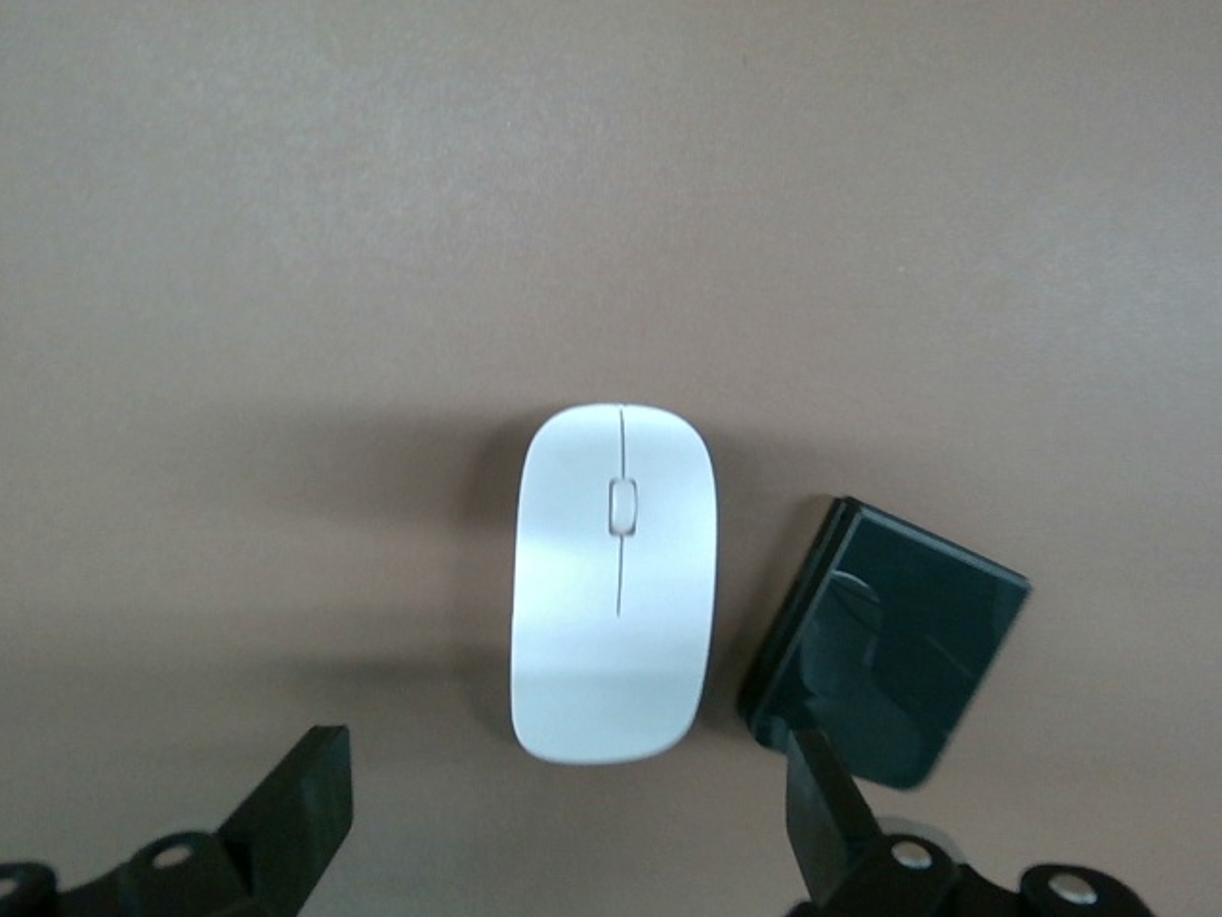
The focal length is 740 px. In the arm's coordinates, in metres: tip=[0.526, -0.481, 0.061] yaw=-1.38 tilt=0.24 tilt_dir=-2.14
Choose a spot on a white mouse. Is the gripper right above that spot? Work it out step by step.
White mouse: at (615, 583)
Spot straight below the gripper: (549, 638)
Error right in the image ≈ 0.020 m
Error up in the image ≈ 0.015 m
Image right, in the arm's axes = (cos(yaw), sin(yaw)) = (cos(-1.38), sin(-1.38)) = (0.190, -0.982)
Image up, in the arm's axes = (-sin(yaw), cos(yaw)) = (0.982, 0.190)
Move = error right * image right + error up * image up = 0.020 * (0.190, -0.982) + 0.015 * (0.982, 0.190) = (0.019, -0.017) m
Target = tip + move = (0.526, -0.481) + (0.019, -0.017) = (0.545, -0.498) m
Length of the move = sqrt(0.019^2 + (-0.017)^2) = 0.025 m
Lined up (within 0.02 m)? 0.025 >= 0.02, so no
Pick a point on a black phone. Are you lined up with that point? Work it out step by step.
Black phone: at (883, 640)
Spot straight below the gripper: (549, 638)
Error right in the image ≈ 0.109 m
Error up in the image ≈ -0.016 m
Image right, in the arm's axes = (cos(yaw), sin(yaw)) = (cos(-1.38), sin(-1.38)) = (0.190, -0.982)
Image up, in the arm's axes = (-sin(yaw), cos(yaw)) = (0.982, 0.190)
Move = error right * image right + error up * image up = 0.109 * (0.190, -0.982) + (-0.016) * (0.982, 0.190) = (0.005, -0.110) m
Target = tip + move = (0.526, -0.481) + (0.005, -0.110) = (0.531, -0.591) m
Length of the move = sqrt(0.005^2 + (-0.110)^2) = 0.110 m
Lined up (within 0.02 m)? 0.110 >= 0.02, so no
